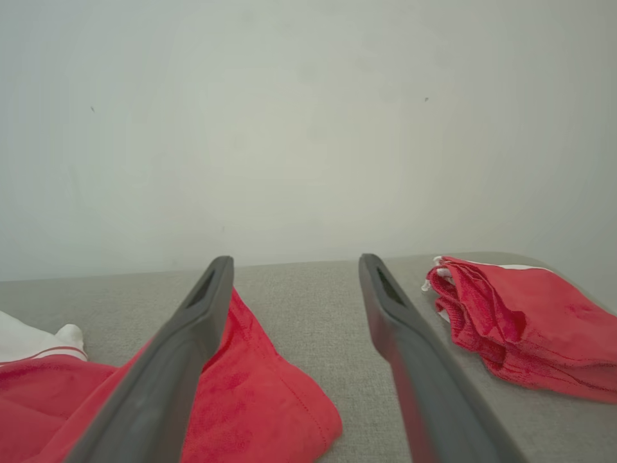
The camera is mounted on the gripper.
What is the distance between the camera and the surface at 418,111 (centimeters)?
51.9 cm.
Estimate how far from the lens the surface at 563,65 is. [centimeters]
48.2 cm.
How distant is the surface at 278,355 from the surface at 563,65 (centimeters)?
59.9 cm.
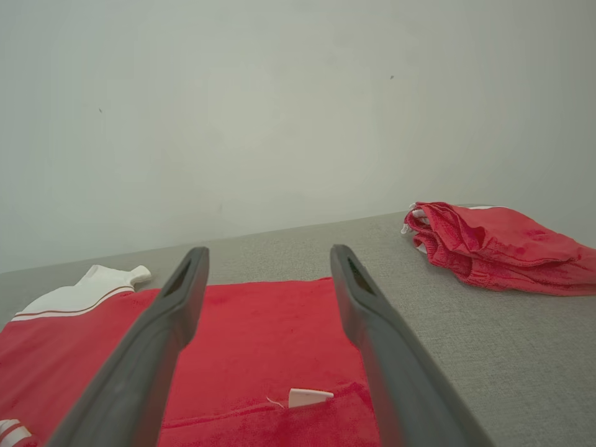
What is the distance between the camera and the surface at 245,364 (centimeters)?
25.2 cm.
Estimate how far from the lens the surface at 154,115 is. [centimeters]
58.8 cm.
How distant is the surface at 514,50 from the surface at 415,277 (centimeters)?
51.1 cm.
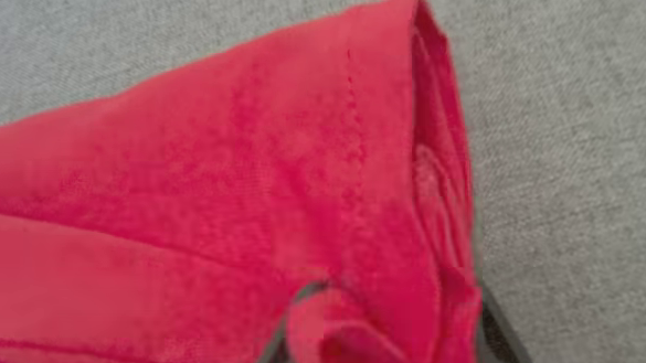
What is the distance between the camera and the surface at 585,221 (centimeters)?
9.0 cm.
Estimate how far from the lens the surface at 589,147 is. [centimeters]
9.7 cm.
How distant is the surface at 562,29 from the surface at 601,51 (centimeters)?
1.0 cm.
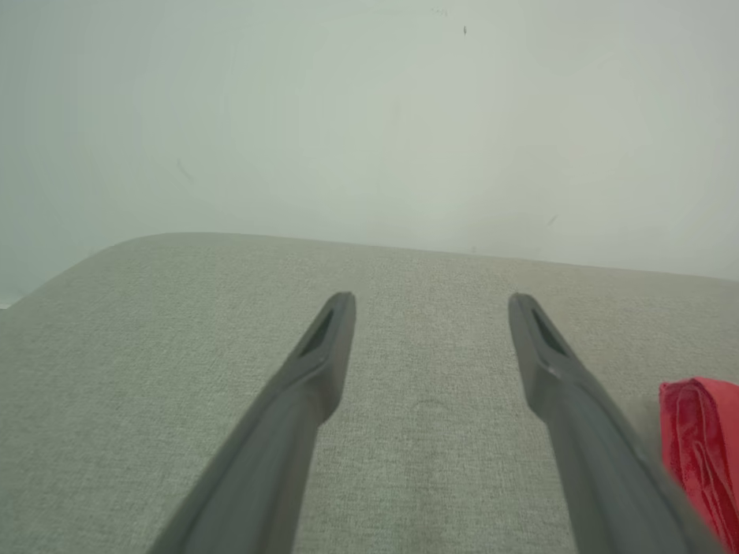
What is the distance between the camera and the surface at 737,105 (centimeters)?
47.4 cm.
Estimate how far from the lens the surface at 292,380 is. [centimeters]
8.0 cm.
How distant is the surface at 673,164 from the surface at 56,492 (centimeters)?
75.2 cm.
